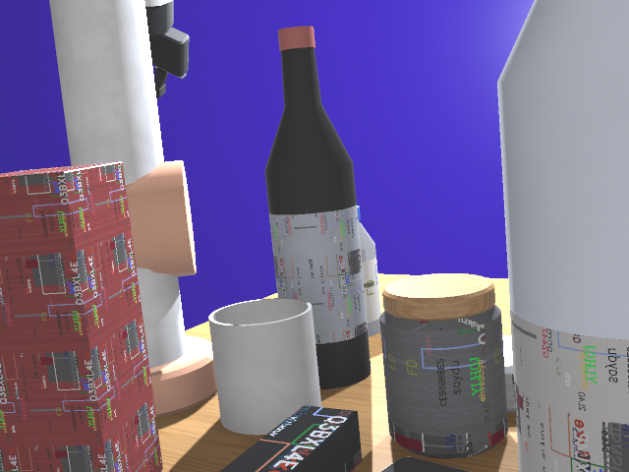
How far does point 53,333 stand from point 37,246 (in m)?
0.050

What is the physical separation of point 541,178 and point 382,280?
2.648ft

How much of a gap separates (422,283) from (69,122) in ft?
1.038

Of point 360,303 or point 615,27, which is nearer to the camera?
point 615,27

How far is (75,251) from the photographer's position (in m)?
0.417

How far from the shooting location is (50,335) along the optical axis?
16.87 inches

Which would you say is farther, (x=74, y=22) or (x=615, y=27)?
(x=74, y=22)

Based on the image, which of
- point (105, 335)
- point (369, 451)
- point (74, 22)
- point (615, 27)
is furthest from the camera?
point (74, 22)

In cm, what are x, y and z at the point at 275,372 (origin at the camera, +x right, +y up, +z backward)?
(-2.8, -9.9, -55.5)

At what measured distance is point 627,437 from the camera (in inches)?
8.85

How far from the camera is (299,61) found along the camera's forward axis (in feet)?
2.046

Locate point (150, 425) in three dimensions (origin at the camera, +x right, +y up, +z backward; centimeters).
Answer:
(-10.9, -12.5, -50.3)

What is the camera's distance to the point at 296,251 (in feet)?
2.060

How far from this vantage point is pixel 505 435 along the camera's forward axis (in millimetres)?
508

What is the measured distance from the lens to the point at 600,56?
0.212 metres

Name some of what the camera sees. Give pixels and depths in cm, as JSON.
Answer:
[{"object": "jar", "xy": [443, 365], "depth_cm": 48.0}, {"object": "mug", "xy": [263, 362], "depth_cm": 55.2}, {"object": "bottle", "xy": [316, 218], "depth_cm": 62.0}]

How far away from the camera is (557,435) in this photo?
0.791 feet

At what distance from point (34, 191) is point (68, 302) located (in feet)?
0.210
